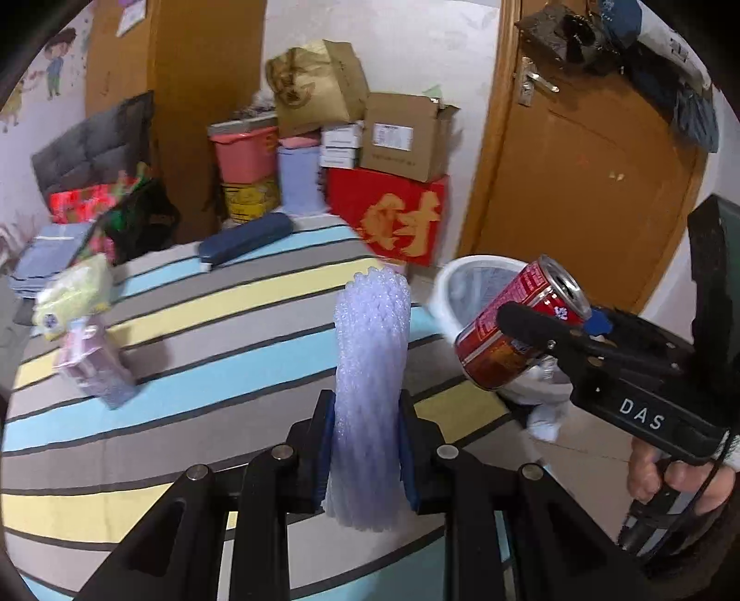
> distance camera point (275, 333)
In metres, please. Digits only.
0.259
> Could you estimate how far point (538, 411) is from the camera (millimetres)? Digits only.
252
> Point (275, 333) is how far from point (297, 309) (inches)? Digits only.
1.5
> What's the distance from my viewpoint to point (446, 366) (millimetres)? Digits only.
244
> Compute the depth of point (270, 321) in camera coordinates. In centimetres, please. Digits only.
26.9
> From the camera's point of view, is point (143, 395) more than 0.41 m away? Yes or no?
No.
